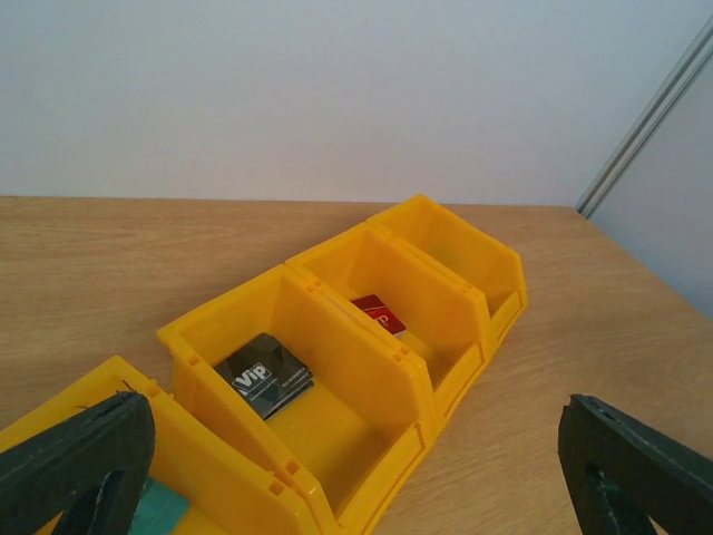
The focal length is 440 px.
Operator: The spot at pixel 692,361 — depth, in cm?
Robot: 57.3cm.
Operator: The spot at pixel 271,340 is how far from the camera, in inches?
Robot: 14.8in.
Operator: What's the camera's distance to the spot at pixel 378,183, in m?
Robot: 0.629m.
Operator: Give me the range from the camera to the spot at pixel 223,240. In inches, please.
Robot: 19.0in.
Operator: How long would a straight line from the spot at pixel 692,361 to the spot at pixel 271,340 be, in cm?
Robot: 56.0cm.
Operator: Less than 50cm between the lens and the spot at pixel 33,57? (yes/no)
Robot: Yes.
